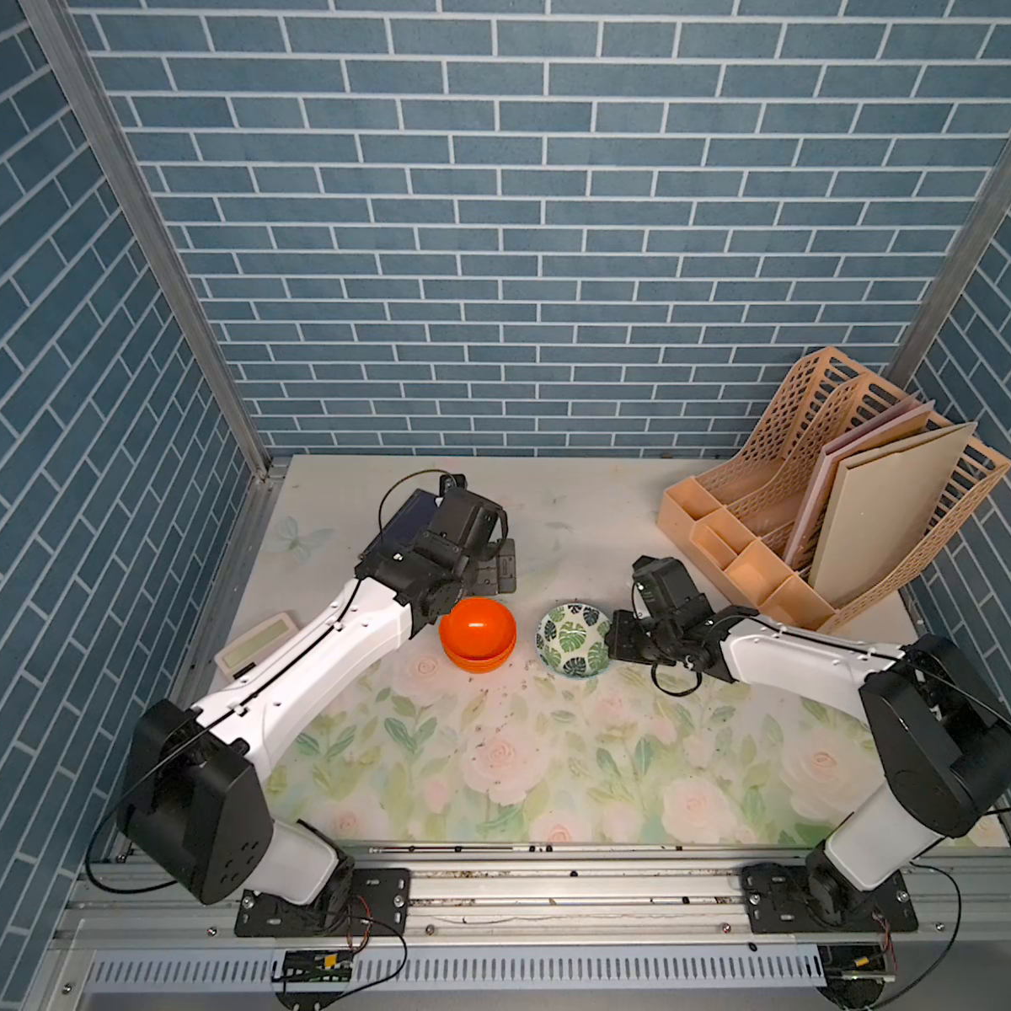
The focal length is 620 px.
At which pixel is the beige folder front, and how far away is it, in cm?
(884, 500), 96.5 cm
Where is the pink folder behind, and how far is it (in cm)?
(802, 543), 94.0 cm
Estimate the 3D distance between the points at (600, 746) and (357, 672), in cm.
47.5
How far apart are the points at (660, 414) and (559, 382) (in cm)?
21.1
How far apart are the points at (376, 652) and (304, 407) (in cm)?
77.1
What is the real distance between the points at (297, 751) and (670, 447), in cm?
85.9
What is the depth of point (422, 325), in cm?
103.9
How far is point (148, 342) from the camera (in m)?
0.93
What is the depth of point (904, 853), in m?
0.56
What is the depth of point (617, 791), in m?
0.84
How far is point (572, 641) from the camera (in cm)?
96.2
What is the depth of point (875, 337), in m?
1.06
